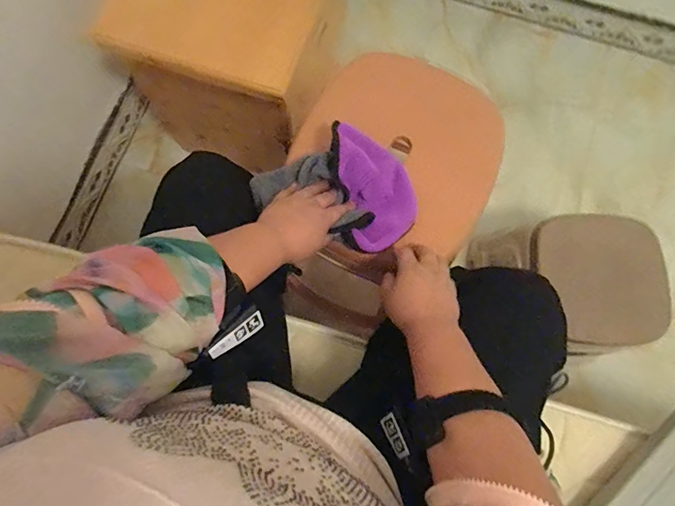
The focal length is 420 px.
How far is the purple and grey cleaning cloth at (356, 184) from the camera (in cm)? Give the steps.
Opposite edges: (255, 174), (402, 237)
True span ≈ 20.8 cm
Span in pixels = √((402 − 255)² + (237 − 174)²) = 160 px
Depth = focal length × true span / span in pixels = 420 × 20.8 / 160 = 54.6 cm
